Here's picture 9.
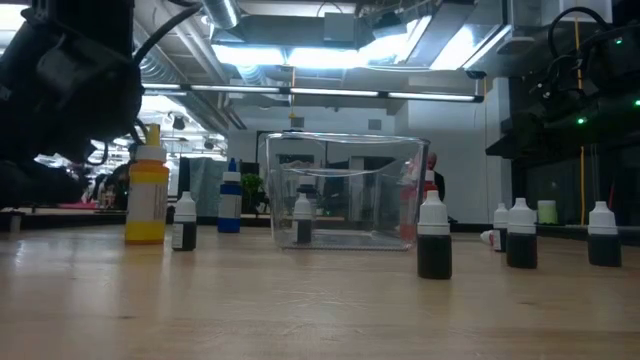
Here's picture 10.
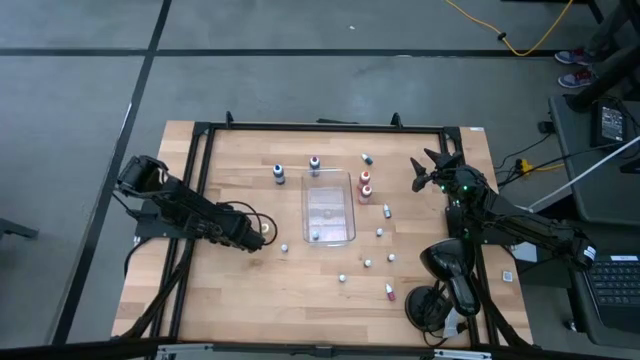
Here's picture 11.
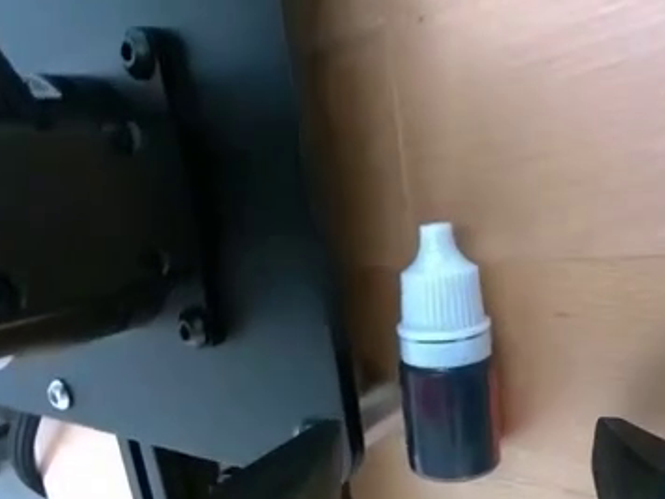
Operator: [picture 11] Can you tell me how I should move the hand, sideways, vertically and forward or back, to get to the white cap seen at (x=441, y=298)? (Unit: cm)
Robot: left: 0.1, up: 2.4, forward: 1.2
